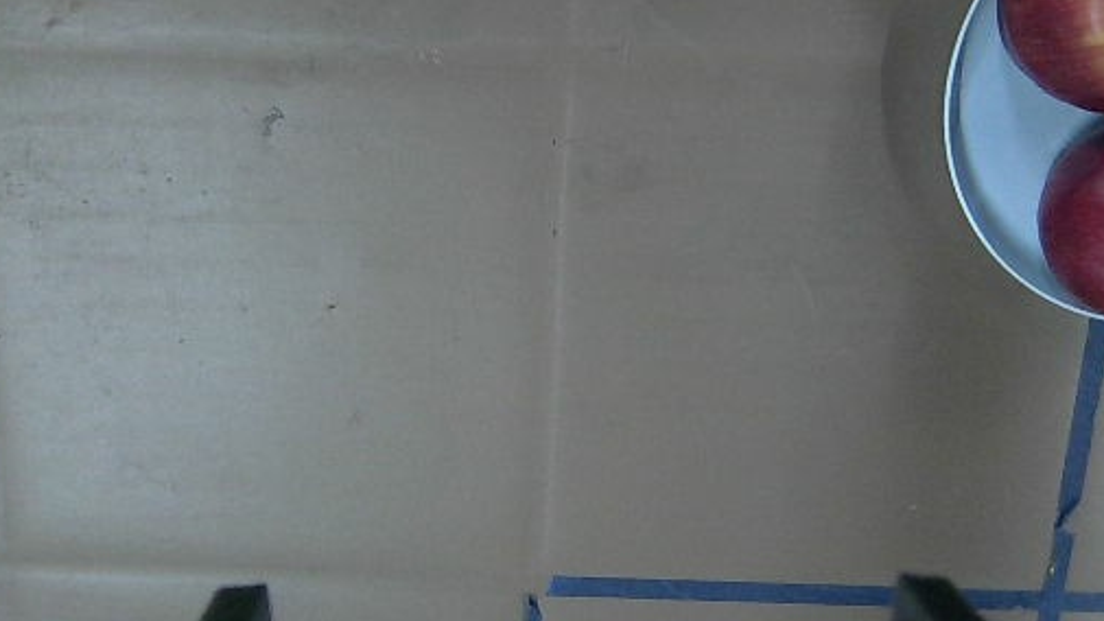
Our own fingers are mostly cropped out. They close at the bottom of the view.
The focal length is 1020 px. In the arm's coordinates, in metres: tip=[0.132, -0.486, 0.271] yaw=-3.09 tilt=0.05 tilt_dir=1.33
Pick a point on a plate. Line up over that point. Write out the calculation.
Plate: at (1004, 127)
Spot straight below the gripper: (538, 275)
Offset right in the picture: about 0.188 m
Offset up in the picture: about 0.058 m
Picture right, in the arm's axes = (cos(yaw), sin(yaw)) = (cos(-3.09), sin(-3.09)) = (-0.999, -0.052)
Picture up, in the arm's axes = (-sin(yaw), cos(yaw)) = (0.052, -0.999)
Move = offset right * picture right + offset up * picture up = 0.188 * (-0.999, -0.052) + 0.058 * (0.052, -0.999) = (-0.185, -0.068) m
Target = tip + move = (0.132, -0.486) + (-0.185, -0.068) = (-0.053, -0.554) m
Distance to move = sqrt((-0.185)^2 + (-0.068)^2) = 0.197 m
Lined up before the move (within 0.02 m)? 0.197 >= 0.02, so no
